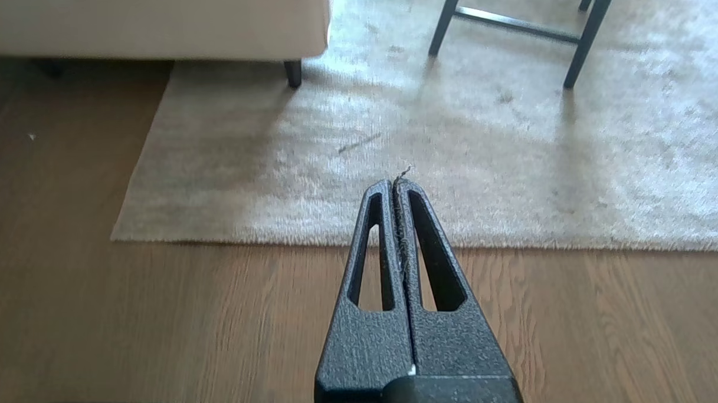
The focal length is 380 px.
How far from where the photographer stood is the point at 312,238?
30.49 inches

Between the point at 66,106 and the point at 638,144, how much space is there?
1409mm

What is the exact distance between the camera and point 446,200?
0.820 m

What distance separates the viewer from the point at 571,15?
1149 millimetres

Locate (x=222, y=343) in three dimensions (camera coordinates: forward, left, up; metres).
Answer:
(0.680, 0.245, -0.255)

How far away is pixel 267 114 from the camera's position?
36.96 inches

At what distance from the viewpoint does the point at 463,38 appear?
1092 mm

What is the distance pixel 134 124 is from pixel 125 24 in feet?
0.810

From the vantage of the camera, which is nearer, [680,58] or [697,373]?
[697,373]

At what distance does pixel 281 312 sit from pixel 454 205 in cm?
41.6

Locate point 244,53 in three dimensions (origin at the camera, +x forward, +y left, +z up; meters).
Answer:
(0.830, 0.248, 0.321)

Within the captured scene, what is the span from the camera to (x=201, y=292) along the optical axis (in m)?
0.728

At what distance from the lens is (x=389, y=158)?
0.875m

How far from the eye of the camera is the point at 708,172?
0.866m

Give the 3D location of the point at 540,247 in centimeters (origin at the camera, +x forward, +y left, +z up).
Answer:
(76.7, -36.8, -9.3)

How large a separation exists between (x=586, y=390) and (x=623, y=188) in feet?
1.494

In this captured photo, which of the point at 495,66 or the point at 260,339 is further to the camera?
the point at 495,66

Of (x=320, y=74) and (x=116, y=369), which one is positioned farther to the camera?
(x=320, y=74)

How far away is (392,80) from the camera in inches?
39.42

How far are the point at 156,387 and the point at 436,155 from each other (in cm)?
71.4

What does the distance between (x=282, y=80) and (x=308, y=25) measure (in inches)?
9.90
